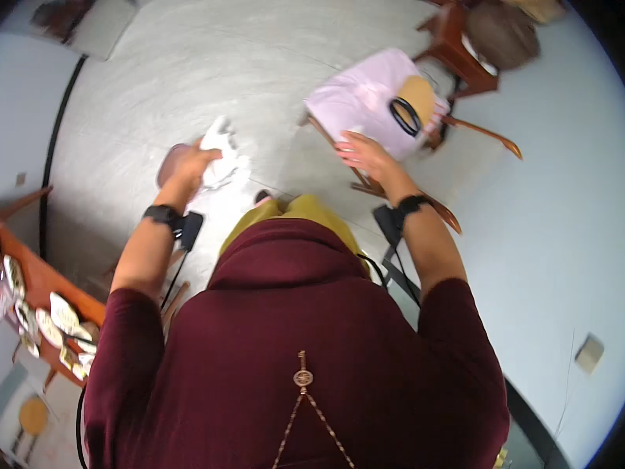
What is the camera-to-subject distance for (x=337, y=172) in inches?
51.60

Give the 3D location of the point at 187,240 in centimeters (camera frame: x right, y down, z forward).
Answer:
(-21.3, 0.9, 37.0)

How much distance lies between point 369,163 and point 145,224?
432 millimetres

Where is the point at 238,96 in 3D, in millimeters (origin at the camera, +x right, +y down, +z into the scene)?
(-387, -753, 1099)

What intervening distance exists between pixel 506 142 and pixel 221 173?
935 mm

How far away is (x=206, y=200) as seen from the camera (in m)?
1.221

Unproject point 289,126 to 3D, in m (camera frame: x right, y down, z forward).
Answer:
(-0.114, -0.574, 1.184)

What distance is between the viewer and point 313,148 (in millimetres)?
1234

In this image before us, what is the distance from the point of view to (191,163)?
1.320 ft

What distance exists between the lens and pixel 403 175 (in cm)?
42.0

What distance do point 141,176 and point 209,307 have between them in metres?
1.342

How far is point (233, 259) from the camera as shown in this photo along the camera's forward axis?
0.332 metres

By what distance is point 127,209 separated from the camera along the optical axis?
3.903 ft

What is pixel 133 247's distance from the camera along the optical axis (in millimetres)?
287

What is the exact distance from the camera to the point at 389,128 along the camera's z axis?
815 mm

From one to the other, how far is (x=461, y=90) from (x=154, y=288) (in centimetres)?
171.5
